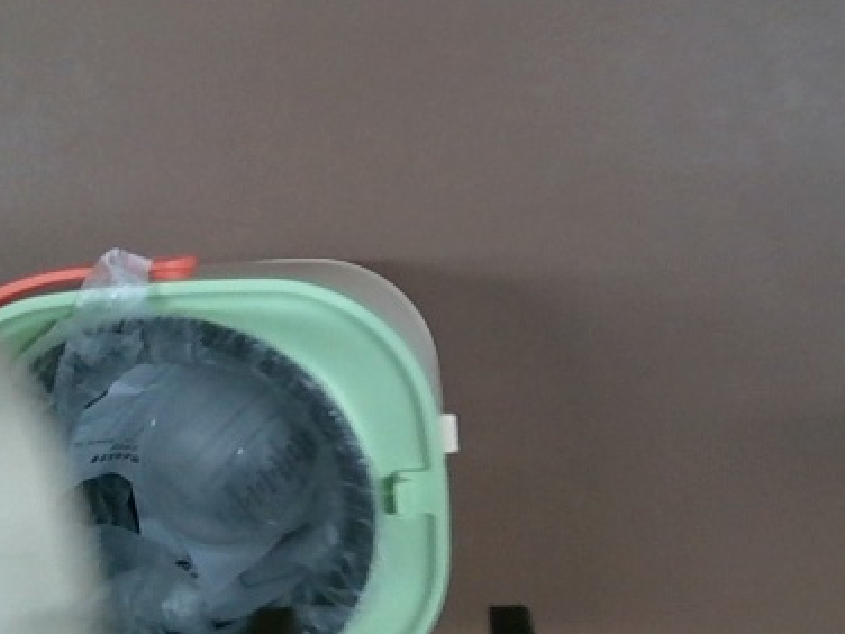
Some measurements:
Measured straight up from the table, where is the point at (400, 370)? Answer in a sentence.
It's 166 mm up.
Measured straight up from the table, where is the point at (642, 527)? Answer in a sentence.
It's 0 mm up.
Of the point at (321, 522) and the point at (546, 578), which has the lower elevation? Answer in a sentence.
It's the point at (546, 578).
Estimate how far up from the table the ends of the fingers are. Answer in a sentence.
I'd estimate 311 mm.
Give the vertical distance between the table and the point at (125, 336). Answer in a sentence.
Its height is 172 mm.
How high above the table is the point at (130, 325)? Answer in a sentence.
It's 173 mm up.
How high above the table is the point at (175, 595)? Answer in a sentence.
It's 165 mm up.
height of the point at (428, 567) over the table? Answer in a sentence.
It's 153 mm up.
